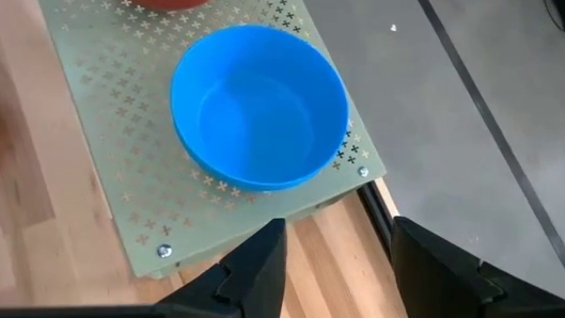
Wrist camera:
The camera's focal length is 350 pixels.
Prompt: Please give distance of point [28, 248] from point [459, 4].
1) 446.2 centimeters
2) 881.2 centimeters
3) 1740.3 centimeters
4) 225.9 centimeters
Response: 4

Prompt: Please give distance of point [506, 159] from point [136, 302].
1) 180.2 centimeters
2) 311.7 centimeters
Response: 1

Prompt: Please give distance of point [360, 195] from point [404, 314].
1) 9.8 centimeters
2) 3.9 centimeters
3) 6.2 centimeters
4) 15.5 centimeters
Response: 4

Prompt: distance from camera to point [360, 195]?
1) 44.2 centimeters
2) 28.0 centimeters
Response: 1

Prompt: From the camera, how far is point [136, 302]?
1) 75.9 centimeters
2) 34.9 centimeters
3) 359.7 centimeters
4) 165.2 centimeters
Response: 2

Prompt: is point [404, 314] further away than 30 centimeters from cam
1) Yes
2) No
Response: 1

Prompt: Please tell me whether point [459, 4] or point [28, 248] is farther from the camera.
1) point [459, 4]
2) point [28, 248]
Response: 1

